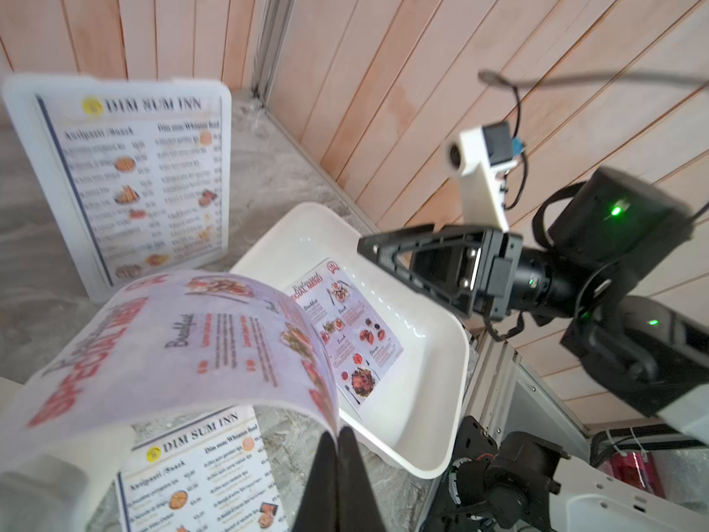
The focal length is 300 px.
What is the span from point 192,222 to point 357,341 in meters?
0.283

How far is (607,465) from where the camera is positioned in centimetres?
60.4

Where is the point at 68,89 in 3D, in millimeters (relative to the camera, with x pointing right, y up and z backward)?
(-207, 119, -205)

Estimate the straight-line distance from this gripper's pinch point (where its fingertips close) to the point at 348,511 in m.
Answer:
0.032

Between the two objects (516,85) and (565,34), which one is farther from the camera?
(516,85)

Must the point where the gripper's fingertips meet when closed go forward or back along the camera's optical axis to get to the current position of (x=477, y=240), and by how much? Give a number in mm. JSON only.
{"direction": "forward", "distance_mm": 127}

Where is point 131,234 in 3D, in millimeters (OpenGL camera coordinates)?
(-233, 31, -298)

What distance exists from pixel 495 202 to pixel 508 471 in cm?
30.0

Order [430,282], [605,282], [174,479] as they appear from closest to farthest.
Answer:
[430,282], [605,282], [174,479]

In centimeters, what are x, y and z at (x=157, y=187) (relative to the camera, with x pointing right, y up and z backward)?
(-20.1, 7.5, -29.4)

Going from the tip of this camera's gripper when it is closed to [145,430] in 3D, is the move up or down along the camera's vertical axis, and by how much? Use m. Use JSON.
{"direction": "down", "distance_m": 0.108}

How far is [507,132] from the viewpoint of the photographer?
0.241 meters

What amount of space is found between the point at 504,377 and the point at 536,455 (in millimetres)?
246

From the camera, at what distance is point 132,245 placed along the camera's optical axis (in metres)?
0.306

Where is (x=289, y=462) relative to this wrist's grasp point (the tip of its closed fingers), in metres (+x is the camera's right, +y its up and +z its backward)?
(-0.073, -0.167, -0.253)

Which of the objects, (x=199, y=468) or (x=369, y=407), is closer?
(x=199, y=468)

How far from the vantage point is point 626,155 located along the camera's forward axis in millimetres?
437

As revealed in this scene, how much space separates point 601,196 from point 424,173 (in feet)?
1.285

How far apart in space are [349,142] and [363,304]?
0.331 metres

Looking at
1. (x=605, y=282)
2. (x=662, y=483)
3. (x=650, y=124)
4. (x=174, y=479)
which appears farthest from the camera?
(x=662, y=483)

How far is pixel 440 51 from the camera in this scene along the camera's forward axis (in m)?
0.487

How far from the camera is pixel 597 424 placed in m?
0.634

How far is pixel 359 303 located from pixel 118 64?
1.658 feet

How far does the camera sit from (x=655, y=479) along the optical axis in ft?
1.945

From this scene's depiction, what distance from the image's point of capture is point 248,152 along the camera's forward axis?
54.2 centimetres

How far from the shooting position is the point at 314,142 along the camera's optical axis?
67.7cm

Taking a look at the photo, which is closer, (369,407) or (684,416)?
(684,416)
